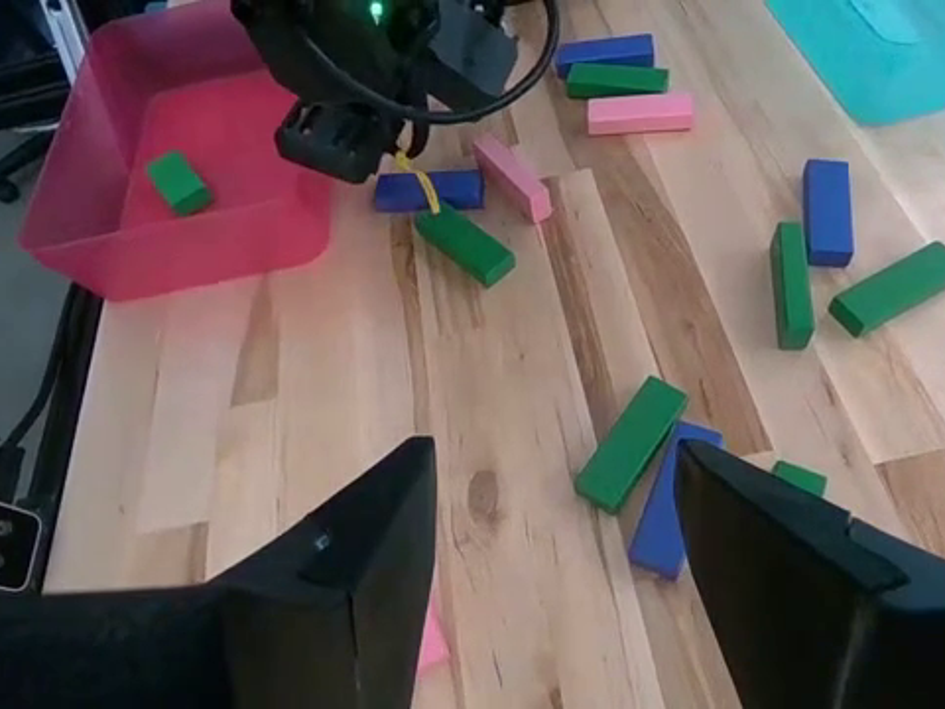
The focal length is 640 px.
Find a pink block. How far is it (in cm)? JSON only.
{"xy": [627, 115], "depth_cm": 45.6}
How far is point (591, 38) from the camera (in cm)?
52.9
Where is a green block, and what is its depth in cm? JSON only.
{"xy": [609, 475], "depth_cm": 32.3}
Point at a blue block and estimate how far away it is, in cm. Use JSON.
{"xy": [827, 184], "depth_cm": 39.7}
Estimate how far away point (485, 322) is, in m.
0.398
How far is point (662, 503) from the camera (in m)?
0.313
